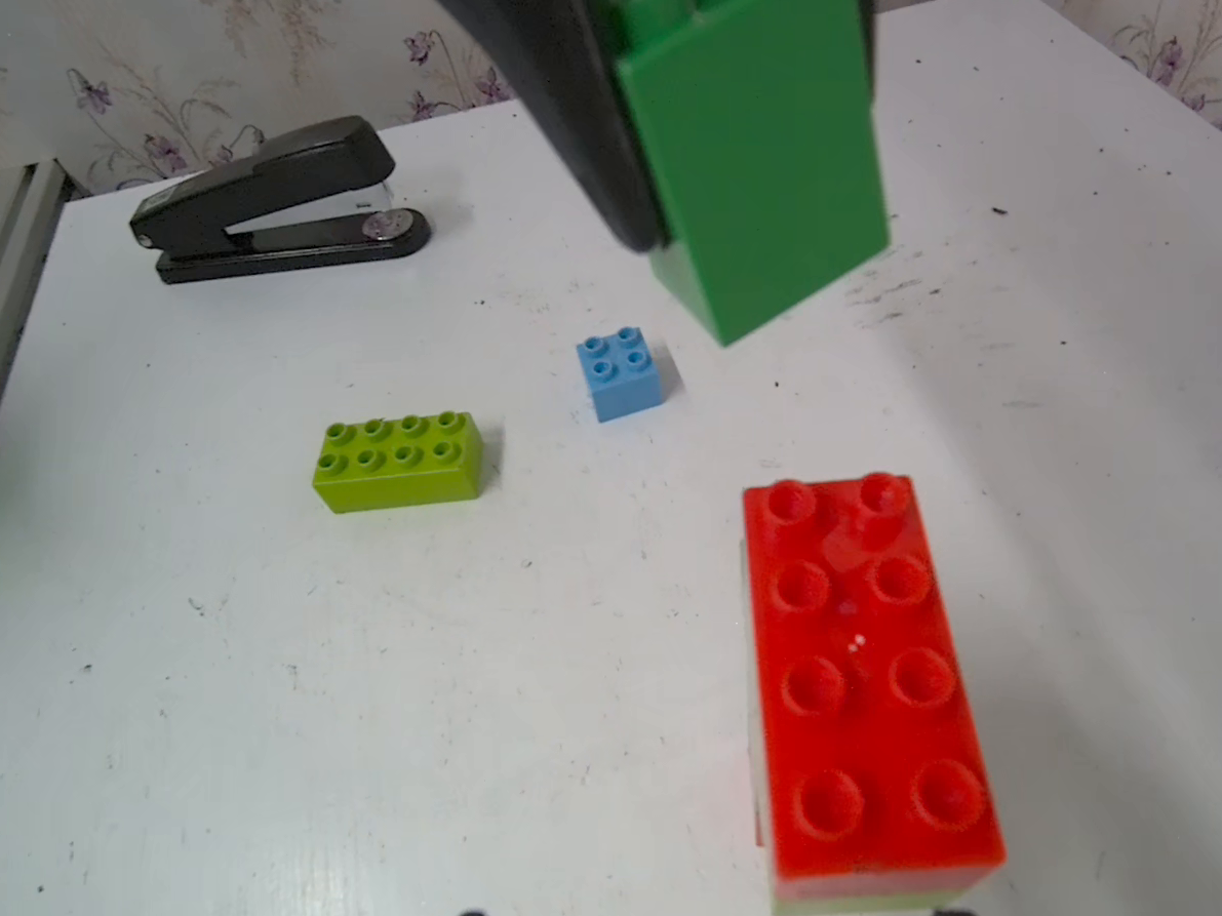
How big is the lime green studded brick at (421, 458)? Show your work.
True span ≈ 6.8 cm
Edges: (315, 470), (482, 452)
Apparent span = √((482 - 315)² + (470 - 452)²) = 168 px
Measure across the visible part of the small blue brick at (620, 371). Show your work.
True span ≈ 3.6 cm
Edges: (609, 336), (633, 411)
Apparent span = √((633 - 609)² + (411 - 336)²) = 79 px
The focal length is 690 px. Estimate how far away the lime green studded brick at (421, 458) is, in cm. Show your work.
Depth = focal length · true span / apparent span = 690 · 6.8 / 168 = 27.9 cm
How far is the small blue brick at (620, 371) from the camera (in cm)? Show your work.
Depth = focal length · true span / apparent span = 690 · 3.6 / 79 = 31.4 cm
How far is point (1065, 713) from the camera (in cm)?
24.2
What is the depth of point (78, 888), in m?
0.228
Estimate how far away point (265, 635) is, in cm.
27.6
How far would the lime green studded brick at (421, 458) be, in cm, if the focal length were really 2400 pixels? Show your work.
Depth = focal length · true span / apparent span = 2400 · 6.8 / 168 = 97.1 cm
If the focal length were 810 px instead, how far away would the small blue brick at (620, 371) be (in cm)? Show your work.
Depth = focal length · true span / apparent span = 810 · 3.6 / 79 = 36.9 cm
